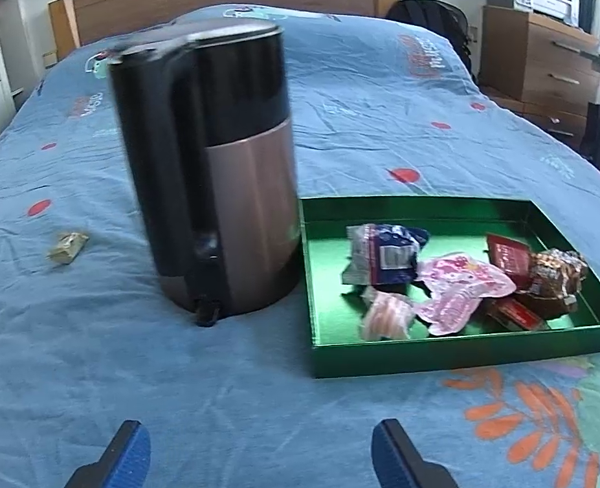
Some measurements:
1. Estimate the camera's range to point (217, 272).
~31.5 cm
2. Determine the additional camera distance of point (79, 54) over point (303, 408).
~103.6 cm
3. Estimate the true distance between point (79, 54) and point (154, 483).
~161.6 cm
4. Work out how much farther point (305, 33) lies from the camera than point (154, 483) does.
~89.7 cm
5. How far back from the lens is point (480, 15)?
~162.0 cm
